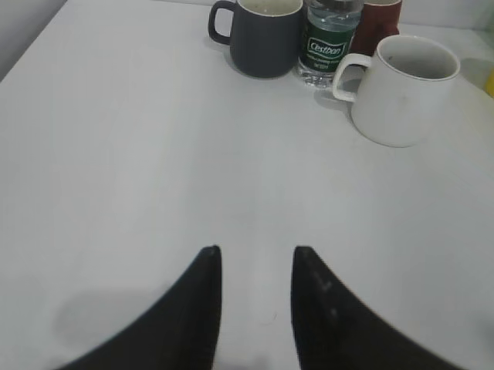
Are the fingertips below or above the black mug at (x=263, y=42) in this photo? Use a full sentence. In the photo, the fingertips are below the black mug at (x=263, y=42).
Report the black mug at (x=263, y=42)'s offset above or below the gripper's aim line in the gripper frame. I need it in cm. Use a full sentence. The gripper's vertical error to the black mug at (x=263, y=42), expressed in its own frame, is 5.8 cm up.
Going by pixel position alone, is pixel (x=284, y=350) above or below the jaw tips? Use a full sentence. Pixel (x=284, y=350) appears below the jaw tips in the photo.
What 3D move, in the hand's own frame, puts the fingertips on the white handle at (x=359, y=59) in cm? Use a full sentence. Along the gripper's own axes, the white handle at (x=359, y=59) is offset from the fingertips by 11.1 cm to the right, 4.3 cm up and 31.3 cm forward.
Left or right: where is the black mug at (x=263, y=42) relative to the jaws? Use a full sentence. Horizontally, the black mug at (x=263, y=42) is offset from the gripper to the right.
